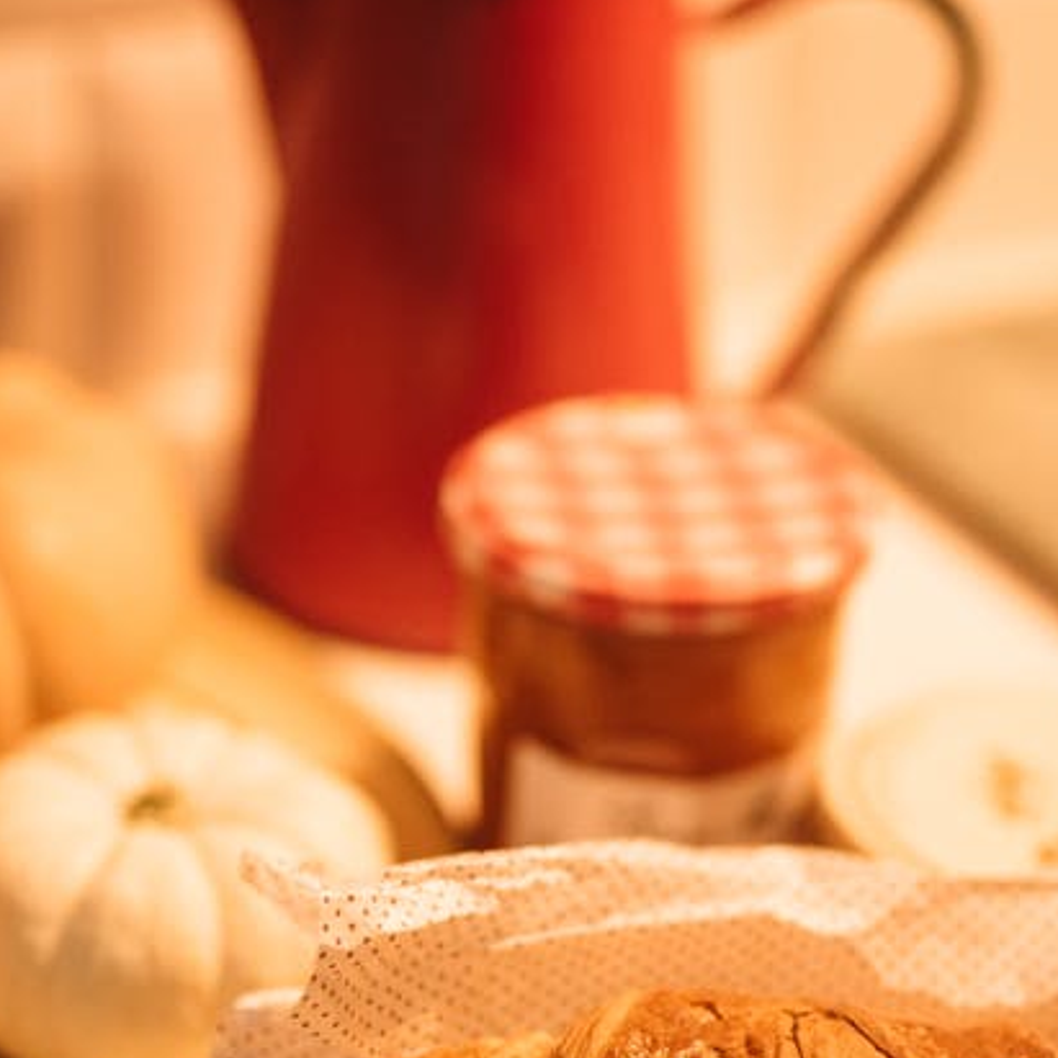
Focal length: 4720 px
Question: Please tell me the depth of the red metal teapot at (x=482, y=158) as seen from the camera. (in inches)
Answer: 39.5 inches

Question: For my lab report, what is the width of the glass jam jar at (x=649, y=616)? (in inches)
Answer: 3.4 inches

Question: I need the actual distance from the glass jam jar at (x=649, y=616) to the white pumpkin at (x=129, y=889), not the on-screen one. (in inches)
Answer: 4.5 inches

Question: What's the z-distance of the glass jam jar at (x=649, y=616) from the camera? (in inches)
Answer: 35.7 inches

